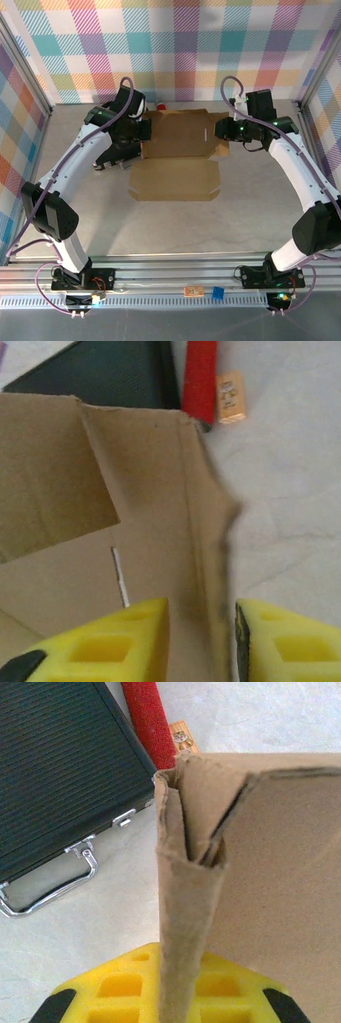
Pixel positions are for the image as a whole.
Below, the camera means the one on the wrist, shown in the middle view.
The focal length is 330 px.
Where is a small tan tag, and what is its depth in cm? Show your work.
Position in the image: (229, 396)
Endpoints: (216, 398), (245, 396)
Size in pixels = √((245 - 216)² + (398 - 396)²) = 29 px
Physical size ≈ 3.4 cm
Distance = focal length × physical size / size in pixels = 330 × 3.4 / 29 = 38.7 cm
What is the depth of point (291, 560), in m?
0.326
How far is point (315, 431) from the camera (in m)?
0.343
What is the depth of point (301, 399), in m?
0.358
